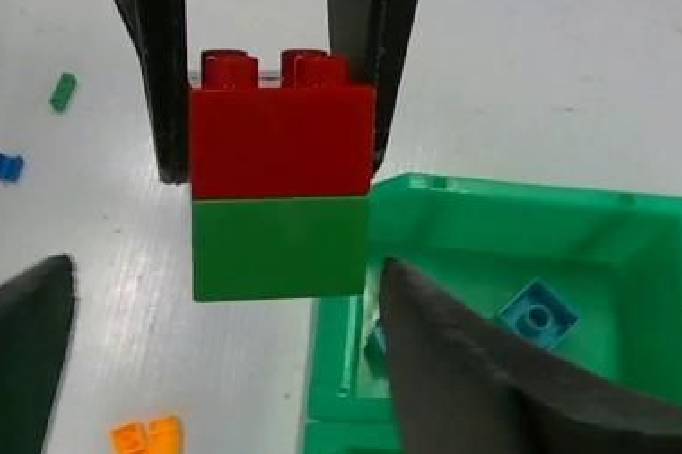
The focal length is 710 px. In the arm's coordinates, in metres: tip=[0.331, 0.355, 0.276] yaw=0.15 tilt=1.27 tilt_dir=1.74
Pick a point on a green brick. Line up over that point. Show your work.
Green brick: pixel (279, 248)
Spot straight below the gripper: (223, 274)
Offset right in the picture ≈ 0.013 m
Offset up in the picture ≈ -0.002 m
Picture right, in the arm's axes = (cos(yaw), sin(yaw)) = (cos(0.15), sin(0.15)) = (0.989, 0.149)
Picture up, in the arm's axes = (-sin(yaw), cos(yaw)) = (-0.149, 0.989)
Move = offset right · picture right + offset up · picture up = 0.013 · (0.989, 0.149) + (-0.002) · (-0.149, 0.989) = (0.013, 0.000) m
New position = tip + move = (0.331, 0.355) + (0.013, 0.000) = (0.344, 0.355) m
Length of the move = √(0.013² + 0.000²) = 0.013 m
Lined up before moving (within 0.02 m)? 0.013 < 0.02, so yes
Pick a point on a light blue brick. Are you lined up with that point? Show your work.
Light blue brick: pixel (537, 314)
Spot straight below the gripper: (223, 274)
Offset right in the picture ≈ 0.146 m
Offset up in the picture ≈ 0.044 m (measured parallel to the ground, though from here the point appears below the landing spot)
Picture right, in the arm's axes = (cos(yaw), sin(yaw)) = (cos(0.15), sin(0.15)) = (0.989, 0.149)
Picture up, in the arm's axes = (-sin(yaw), cos(yaw)) = (-0.149, 0.989)
Move = offset right · picture right + offset up · picture up = 0.146 · (0.989, 0.149) + 0.044 · (-0.149, 0.989) = (0.138, 0.065) m
New position = tip + move = (0.331, 0.355) + (0.138, 0.065) = (0.469, 0.420) m
Length of the move = √(0.138² + 0.065²) = 0.153 m
Lined up (within 0.02 m)? 0.153 ≥ 0.02, so no
